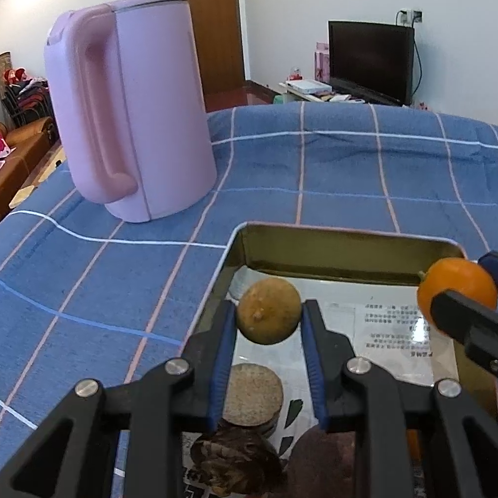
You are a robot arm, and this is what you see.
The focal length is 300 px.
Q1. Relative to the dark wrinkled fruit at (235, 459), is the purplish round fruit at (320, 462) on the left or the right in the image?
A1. right

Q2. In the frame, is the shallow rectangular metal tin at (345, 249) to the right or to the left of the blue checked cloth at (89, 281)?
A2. right

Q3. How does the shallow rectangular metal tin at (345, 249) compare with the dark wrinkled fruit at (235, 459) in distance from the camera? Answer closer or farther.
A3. farther

